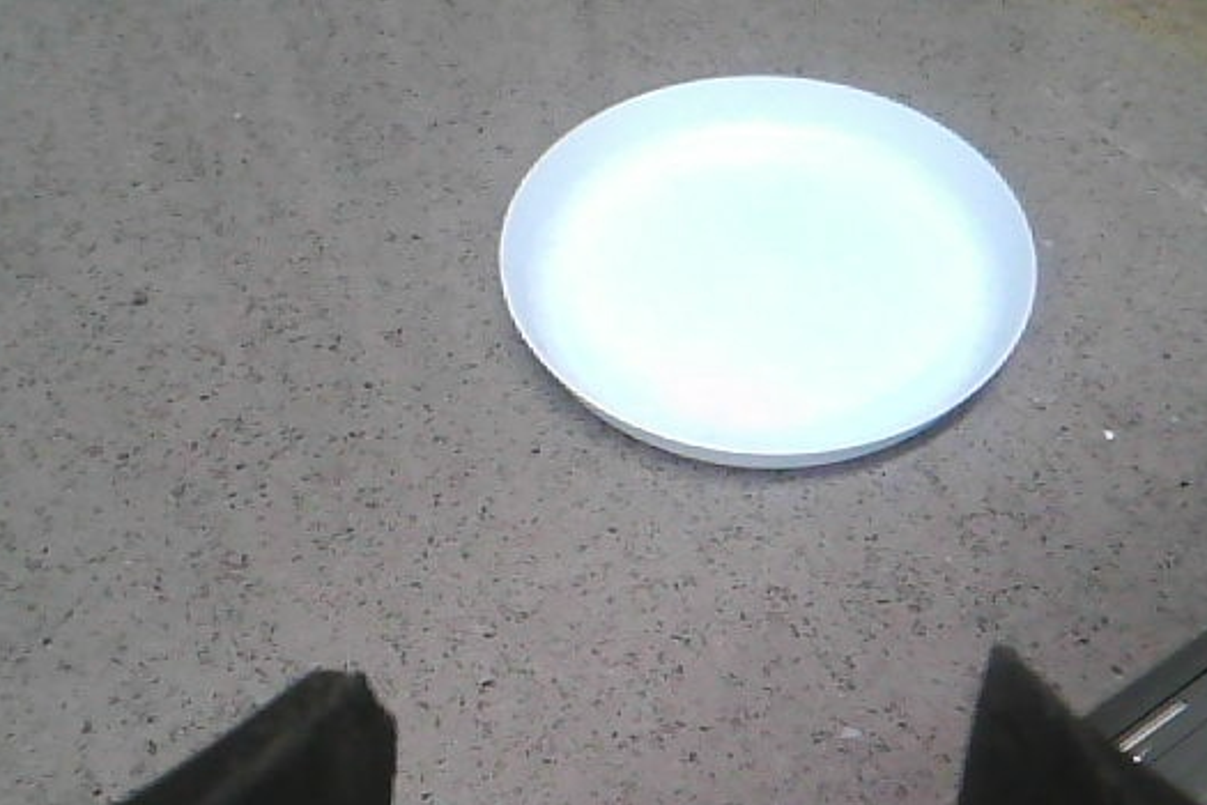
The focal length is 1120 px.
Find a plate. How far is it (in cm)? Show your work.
Position in the image: (766, 272)
Endpoints: (502, 271), (1035, 271)
Apparent span = 1035 - 502 = 533 px
Physical span: about 18.1 cm
Depth = focal length * physical span / apparent span = 1120 * 18.1 / 533 = 38.0 cm
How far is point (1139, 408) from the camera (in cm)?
37.3
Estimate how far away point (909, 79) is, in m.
0.474
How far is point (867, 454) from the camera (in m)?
0.361
